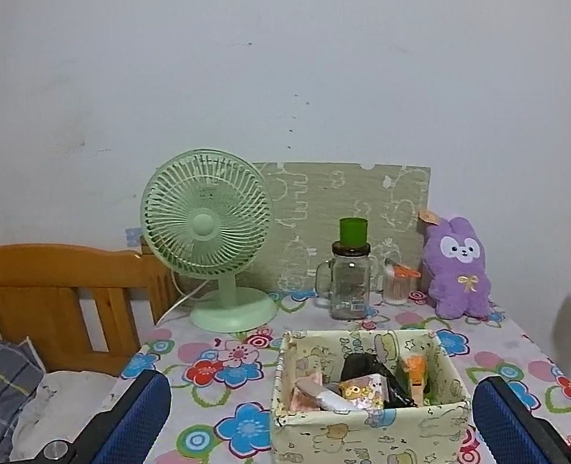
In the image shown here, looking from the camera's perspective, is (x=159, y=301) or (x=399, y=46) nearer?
(x=399, y=46)

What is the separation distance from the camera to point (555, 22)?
609 millimetres

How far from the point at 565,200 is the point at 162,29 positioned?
1.034 m

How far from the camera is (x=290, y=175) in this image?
2.473 feet

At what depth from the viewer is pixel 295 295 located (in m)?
0.790

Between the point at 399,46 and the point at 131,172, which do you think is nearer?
the point at 399,46

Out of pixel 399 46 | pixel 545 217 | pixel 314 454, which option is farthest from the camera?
pixel 545 217

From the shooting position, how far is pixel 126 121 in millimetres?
737

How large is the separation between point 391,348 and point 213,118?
56.4 cm

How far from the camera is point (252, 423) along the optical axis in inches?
16.01

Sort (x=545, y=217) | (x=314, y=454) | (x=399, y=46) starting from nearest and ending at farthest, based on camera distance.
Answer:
(x=314, y=454)
(x=399, y=46)
(x=545, y=217)

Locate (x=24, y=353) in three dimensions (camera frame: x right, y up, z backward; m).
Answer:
(-0.744, -0.310, -0.788)

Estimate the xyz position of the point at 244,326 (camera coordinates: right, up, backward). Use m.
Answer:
(-0.076, -0.169, -0.645)

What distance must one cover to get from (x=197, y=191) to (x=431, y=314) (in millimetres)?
493

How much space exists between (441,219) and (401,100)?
0.882 feet

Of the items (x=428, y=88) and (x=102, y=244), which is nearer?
(x=428, y=88)

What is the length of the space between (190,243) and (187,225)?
30 millimetres

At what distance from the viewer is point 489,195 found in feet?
2.412

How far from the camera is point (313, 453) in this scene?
0.303m

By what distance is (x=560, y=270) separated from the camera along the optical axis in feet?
2.501

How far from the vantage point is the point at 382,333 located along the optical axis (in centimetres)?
42.9

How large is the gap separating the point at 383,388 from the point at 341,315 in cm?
31.6

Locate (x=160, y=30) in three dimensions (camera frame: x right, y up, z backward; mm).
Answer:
(-280, 446, -684)
